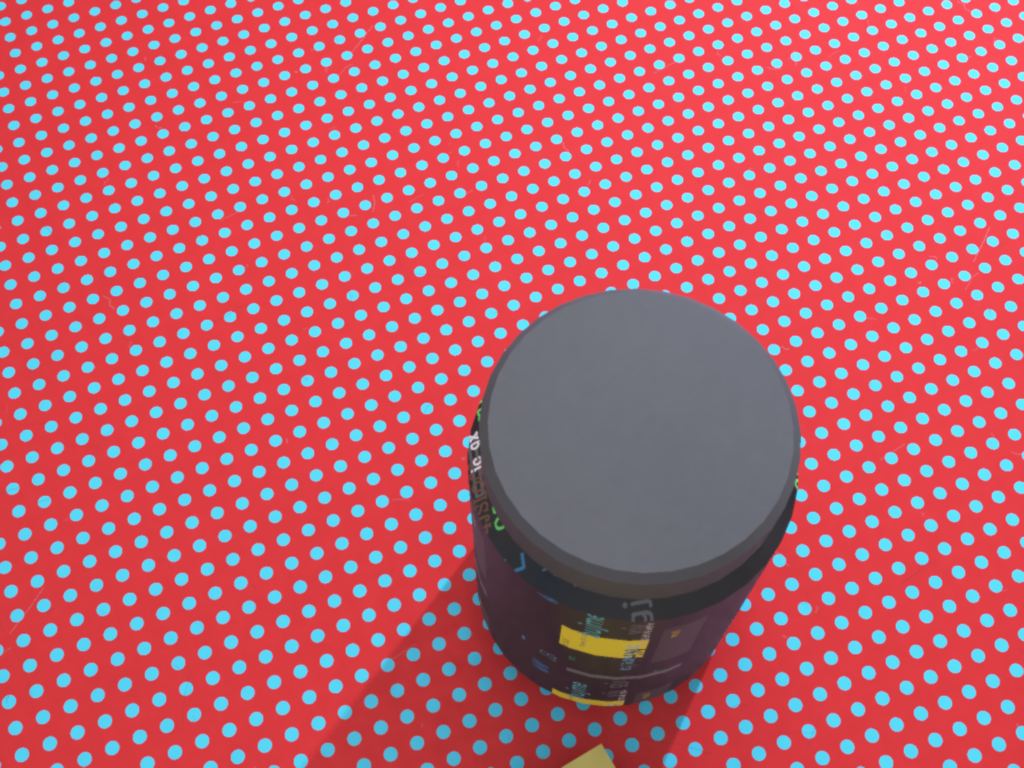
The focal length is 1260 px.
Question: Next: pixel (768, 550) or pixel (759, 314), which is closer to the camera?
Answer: Pixel (768, 550)

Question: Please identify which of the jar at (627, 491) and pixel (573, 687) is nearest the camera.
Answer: The jar at (627, 491)

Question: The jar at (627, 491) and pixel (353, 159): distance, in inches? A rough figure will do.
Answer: 9 inches

